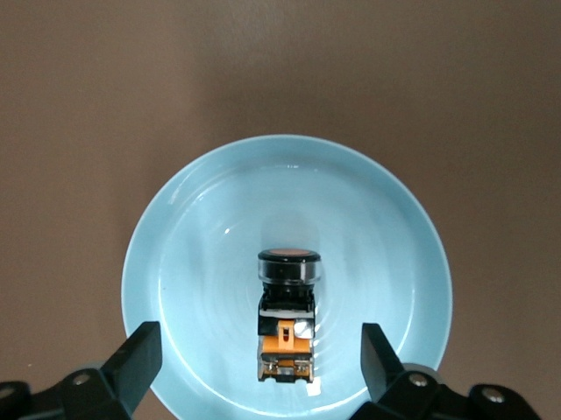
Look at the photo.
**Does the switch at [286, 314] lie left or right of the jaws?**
right

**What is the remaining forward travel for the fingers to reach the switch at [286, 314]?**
1.1 cm

